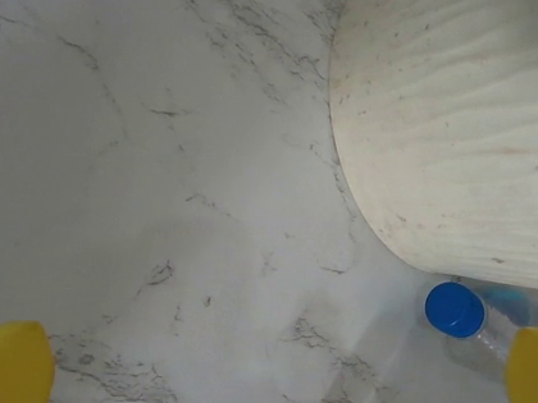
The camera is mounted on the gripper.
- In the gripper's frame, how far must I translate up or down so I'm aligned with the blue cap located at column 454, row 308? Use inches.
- 5.2 in down
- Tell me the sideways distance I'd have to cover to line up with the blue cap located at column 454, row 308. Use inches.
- 4.1 in to the right
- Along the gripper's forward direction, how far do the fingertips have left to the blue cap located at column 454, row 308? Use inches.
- Roughly 6.3 in
